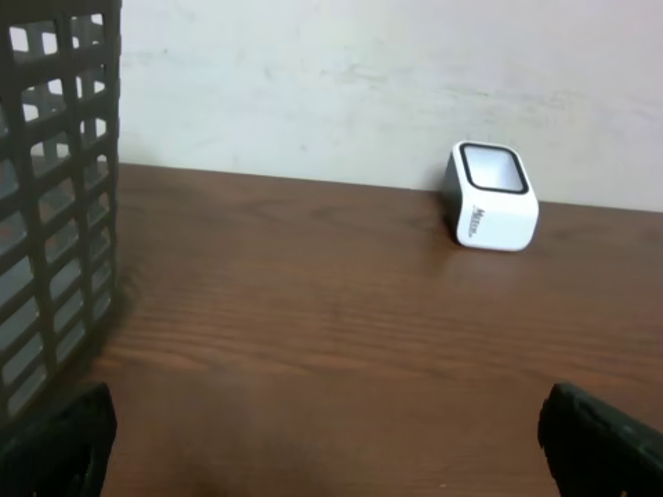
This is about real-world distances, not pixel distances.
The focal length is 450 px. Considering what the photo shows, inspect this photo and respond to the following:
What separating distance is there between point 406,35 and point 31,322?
0.480 metres

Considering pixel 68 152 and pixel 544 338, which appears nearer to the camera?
pixel 68 152

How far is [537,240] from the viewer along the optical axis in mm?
544

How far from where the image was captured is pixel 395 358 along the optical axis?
13.51 inches

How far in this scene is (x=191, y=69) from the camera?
20.70 inches

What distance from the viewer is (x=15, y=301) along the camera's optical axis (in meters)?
0.199

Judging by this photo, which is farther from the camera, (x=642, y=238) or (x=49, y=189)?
(x=642, y=238)

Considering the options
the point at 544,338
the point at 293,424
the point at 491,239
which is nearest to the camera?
the point at 293,424

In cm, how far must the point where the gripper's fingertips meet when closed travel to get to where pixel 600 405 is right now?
5.3

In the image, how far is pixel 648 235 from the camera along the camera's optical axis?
0.602m

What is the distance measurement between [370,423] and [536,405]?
126 millimetres

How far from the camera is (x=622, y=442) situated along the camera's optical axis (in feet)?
0.231

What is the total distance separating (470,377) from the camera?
33.6 centimetres

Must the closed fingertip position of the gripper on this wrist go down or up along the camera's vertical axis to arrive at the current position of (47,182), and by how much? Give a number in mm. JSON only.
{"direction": "up", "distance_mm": 64}

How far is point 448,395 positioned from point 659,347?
22.4cm

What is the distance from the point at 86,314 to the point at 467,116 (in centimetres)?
49.1

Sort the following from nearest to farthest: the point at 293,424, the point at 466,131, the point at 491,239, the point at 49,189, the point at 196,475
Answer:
the point at 49,189, the point at 196,475, the point at 293,424, the point at 491,239, the point at 466,131

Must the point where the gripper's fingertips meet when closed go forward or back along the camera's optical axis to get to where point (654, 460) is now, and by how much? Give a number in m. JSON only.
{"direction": "back", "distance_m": 0.031}

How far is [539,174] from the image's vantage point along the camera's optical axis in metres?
0.627

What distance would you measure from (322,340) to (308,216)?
8.06 inches

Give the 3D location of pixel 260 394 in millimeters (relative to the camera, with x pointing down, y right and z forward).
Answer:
(97, -47, 296)

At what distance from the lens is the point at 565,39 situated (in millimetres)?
538

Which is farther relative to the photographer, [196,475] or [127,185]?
[127,185]

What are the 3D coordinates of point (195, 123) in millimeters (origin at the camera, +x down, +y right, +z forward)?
(-156, -170, 558)

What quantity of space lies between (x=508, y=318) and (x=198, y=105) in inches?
16.79

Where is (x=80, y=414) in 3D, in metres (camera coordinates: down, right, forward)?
(0.031, -0.047, 0.083)

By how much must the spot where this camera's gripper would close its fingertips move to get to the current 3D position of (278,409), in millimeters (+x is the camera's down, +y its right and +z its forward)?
(70, -32, 193)
